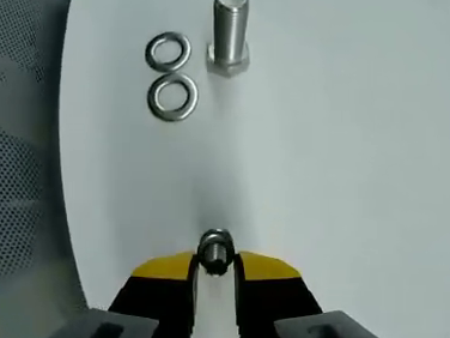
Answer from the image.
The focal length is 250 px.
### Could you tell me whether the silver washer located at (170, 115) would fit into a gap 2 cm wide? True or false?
false

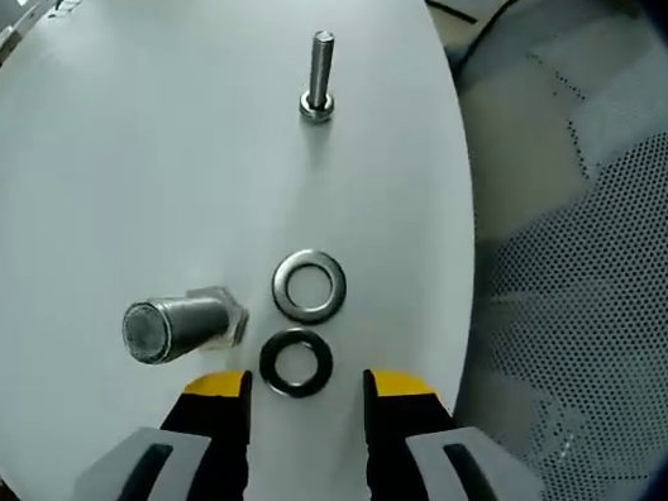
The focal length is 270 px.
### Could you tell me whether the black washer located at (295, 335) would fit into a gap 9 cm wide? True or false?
true

